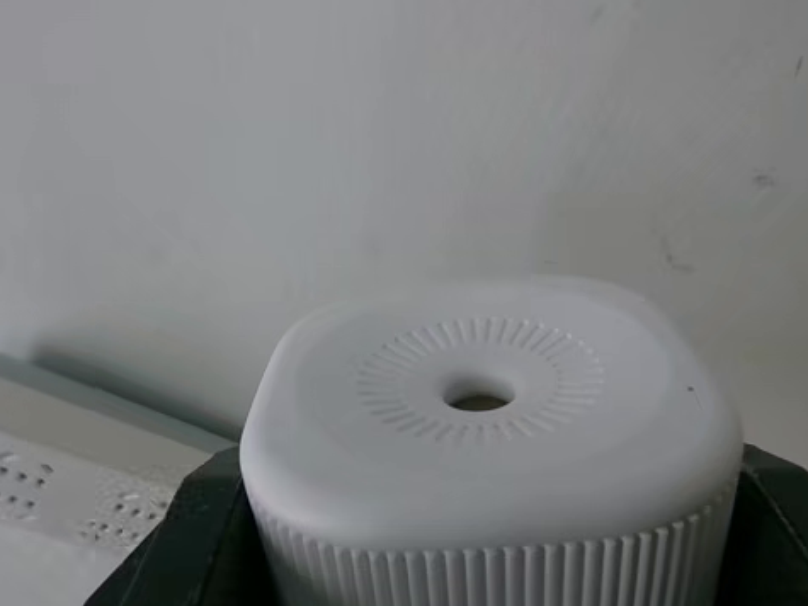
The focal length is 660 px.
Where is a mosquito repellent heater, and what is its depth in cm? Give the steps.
Pixel: (492, 468)
Endpoints: (263, 541), (730, 509)
Apparent size = sqrt((730 - 263)^2 + (541 - 509)^2) = 468 px
Physical size: about 4.9 cm
Depth = focal length * physical size / apparent size = 660 * 4.9 / 468 = 6.9 cm
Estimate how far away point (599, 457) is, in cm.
6.6
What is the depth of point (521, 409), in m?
0.076
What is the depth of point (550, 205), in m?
0.188
